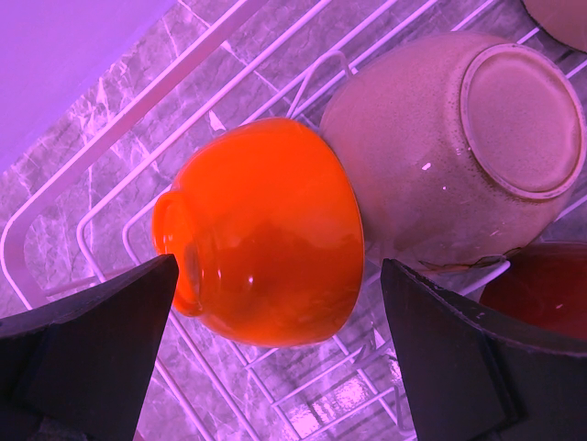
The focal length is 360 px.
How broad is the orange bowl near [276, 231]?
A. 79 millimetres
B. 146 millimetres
A
